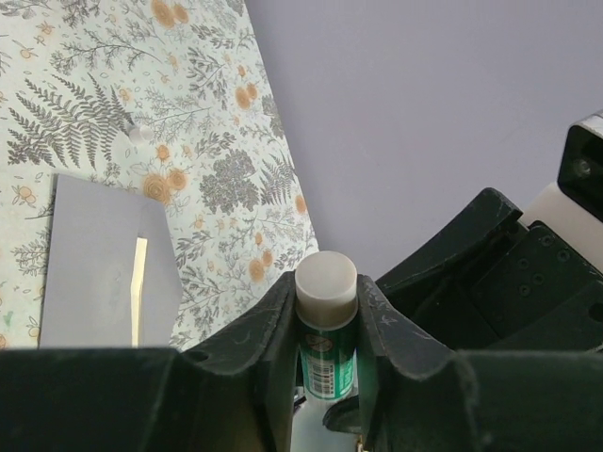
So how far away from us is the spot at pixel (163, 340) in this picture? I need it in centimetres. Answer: About 49.7 cm
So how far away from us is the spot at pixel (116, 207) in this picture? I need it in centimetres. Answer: About 47.2 cm
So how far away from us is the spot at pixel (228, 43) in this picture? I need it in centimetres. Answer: About 71.8 cm
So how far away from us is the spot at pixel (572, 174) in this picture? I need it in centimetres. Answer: About 17.4 cm
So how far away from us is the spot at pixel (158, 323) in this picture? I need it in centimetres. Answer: About 49.6 cm
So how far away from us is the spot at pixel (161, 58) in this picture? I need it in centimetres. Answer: About 57.3 cm
